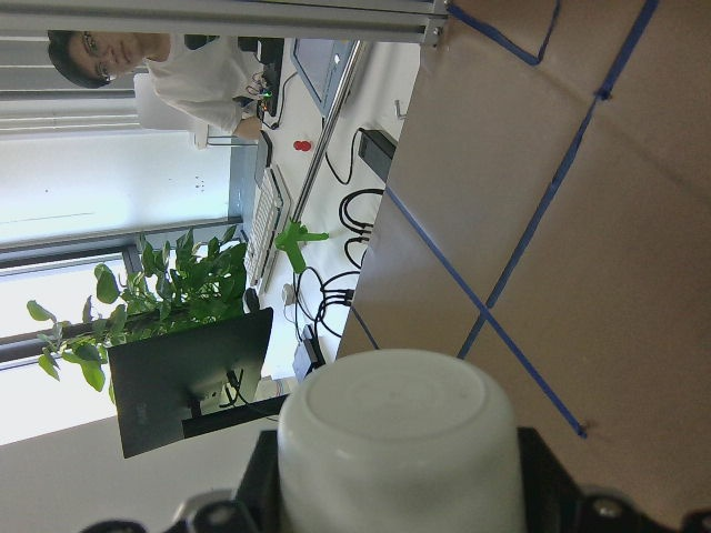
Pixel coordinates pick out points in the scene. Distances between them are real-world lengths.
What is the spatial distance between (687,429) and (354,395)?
0.378 meters

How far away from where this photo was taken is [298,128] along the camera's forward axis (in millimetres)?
1109

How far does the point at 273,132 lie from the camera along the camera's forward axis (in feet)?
4.122

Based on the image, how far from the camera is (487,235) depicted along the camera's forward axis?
553 mm

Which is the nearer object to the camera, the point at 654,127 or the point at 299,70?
the point at 654,127

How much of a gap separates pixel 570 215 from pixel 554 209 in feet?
0.059

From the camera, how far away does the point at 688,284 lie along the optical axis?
373 millimetres

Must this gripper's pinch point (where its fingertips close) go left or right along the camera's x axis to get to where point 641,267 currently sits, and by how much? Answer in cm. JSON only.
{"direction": "right", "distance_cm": 20.9}

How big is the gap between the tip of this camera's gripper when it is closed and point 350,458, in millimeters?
60

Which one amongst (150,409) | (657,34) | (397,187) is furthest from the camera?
(150,409)

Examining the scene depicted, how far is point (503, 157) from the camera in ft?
1.682

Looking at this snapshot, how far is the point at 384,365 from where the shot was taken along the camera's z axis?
139mm

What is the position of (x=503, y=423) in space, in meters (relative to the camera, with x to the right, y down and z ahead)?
(0.032, 0.036, 0.116)

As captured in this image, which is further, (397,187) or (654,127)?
(397,187)

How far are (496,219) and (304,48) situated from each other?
24.45 inches

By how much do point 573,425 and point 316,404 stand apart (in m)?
0.442

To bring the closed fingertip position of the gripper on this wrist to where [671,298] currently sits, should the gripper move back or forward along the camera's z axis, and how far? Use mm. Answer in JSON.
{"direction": "forward", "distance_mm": 226}

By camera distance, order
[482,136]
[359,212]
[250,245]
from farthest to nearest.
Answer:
[250,245]
[359,212]
[482,136]

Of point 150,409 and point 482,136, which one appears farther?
point 150,409

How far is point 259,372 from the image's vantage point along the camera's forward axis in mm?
1199

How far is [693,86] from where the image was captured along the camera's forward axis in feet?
1.141

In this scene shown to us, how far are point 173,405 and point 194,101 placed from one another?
0.922 m

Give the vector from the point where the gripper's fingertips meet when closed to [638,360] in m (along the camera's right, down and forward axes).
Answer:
(0.215, 0.019, 0.259)

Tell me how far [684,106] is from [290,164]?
926 mm

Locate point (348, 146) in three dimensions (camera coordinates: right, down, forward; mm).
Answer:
(-24, -213, 932)

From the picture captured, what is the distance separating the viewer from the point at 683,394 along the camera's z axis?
1.280 ft

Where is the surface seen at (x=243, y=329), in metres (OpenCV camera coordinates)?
(-0.242, 0.135, 1.054)
